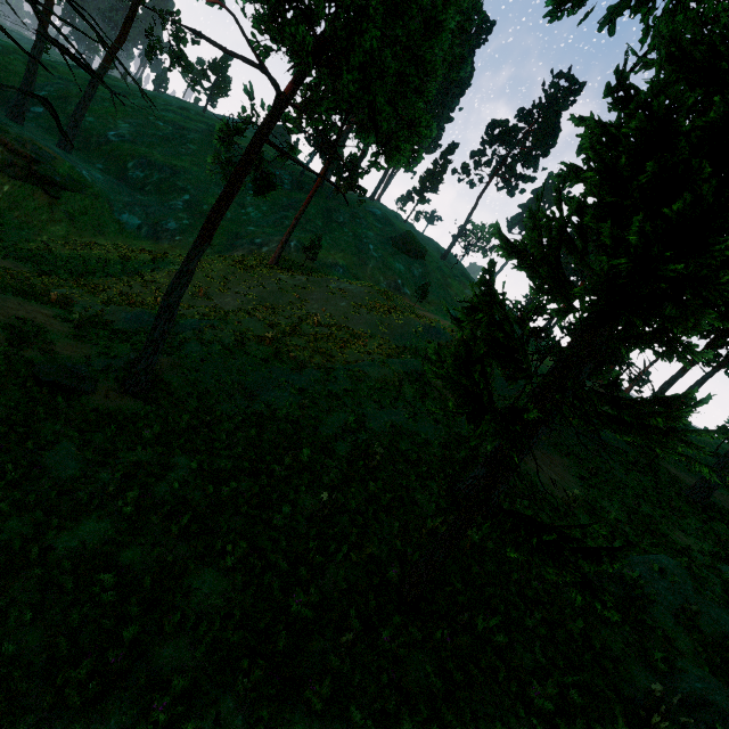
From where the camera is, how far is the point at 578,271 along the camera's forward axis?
216ft

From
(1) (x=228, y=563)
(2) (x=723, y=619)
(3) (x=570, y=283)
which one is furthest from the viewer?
(2) (x=723, y=619)

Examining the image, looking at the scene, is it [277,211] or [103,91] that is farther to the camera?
[103,91]

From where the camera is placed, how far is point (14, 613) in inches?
242

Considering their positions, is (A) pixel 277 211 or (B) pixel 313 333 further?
(A) pixel 277 211

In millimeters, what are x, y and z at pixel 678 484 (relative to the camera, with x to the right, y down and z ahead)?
(18577, 7114, 21578)

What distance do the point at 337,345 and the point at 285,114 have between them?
11.3 meters

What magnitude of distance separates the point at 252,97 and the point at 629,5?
37.8 feet

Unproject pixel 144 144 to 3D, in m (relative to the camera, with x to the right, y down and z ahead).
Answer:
(-27.48, -27.48, 45.44)

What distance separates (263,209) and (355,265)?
13802mm

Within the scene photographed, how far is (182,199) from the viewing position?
40062mm

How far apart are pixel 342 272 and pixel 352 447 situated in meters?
32.0

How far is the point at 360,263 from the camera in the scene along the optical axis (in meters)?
46.6

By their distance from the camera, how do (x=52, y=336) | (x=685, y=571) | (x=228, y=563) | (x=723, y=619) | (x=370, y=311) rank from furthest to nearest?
(x=370, y=311) → (x=52, y=336) → (x=685, y=571) → (x=723, y=619) → (x=228, y=563)

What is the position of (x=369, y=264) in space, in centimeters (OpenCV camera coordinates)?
(67, -1295, 4738)

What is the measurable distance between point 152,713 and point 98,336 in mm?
15933

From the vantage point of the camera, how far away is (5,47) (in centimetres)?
4697

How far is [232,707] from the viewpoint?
5.50 meters

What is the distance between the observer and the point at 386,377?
19.0 m

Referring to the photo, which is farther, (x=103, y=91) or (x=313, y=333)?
(x=103, y=91)

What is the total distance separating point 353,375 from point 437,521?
31.7ft

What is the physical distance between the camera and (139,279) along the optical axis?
27.6m

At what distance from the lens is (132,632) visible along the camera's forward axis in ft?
19.6
